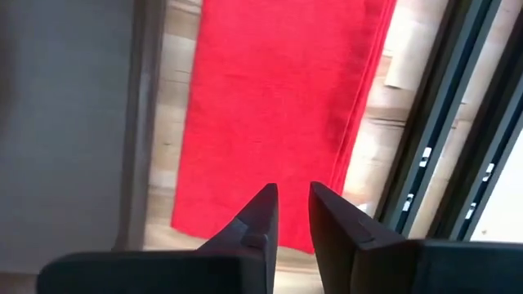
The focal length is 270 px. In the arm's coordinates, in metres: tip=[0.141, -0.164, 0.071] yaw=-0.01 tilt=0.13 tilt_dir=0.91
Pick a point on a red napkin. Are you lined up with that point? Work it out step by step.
Red napkin: at (289, 51)
Spot straight below the gripper: (273, 146)
Error right in the picture ≈ 0.009 m
Error up in the picture ≈ 0.062 m
Picture right, in the arm's axes = (cos(yaw), sin(yaw)) = (cos(-0.01), sin(-0.01)) = (1.000, -0.010)
Picture up, in the arm's axes = (-sin(yaw), cos(yaw)) = (0.010, 1.000)
Move = error right × picture right + error up × picture up = 0.009 × (1.000, -0.010) + 0.062 × (0.010, 1.000) = (0.010, 0.062) m
New position = tip + move = (0.141, -0.164) + (0.010, 0.062) = (0.151, -0.102) m
Length of the move = √(0.010² + 0.062²) = 0.063 m
Lined up (within 0.02 m)? 0.063 ≥ 0.02, so no
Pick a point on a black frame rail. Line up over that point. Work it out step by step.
Black frame rail: at (469, 15)
Spot straight below the gripper: (273, 146)
Error right in the picture ≈ 0.124 m
Error up in the picture ≈ 0.085 m
Picture right, in the arm's axes = (cos(yaw), sin(yaw)) = (cos(-0.01), sin(-0.01)) = (1.000, -0.010)
Picture up, in the arm's axes = (-sin(yaw), cos(yaw)) = (0.010, 1.000)
Move = error right × picture right + error up × picture up = 0.124 × (1.000, -0.010) + 0.085 × (0.010, 1.000) = (0.125, 0.084) m
New position = tip + move = (0.141, -0.164) + (0.125, 0.084) = (0.266, -0.080) m
Length of the move = √(0.125² + 0.084²) = 0.151 m
Lined up before moving (within 0.02 m)? 0.151 ≥ 0.02, so no
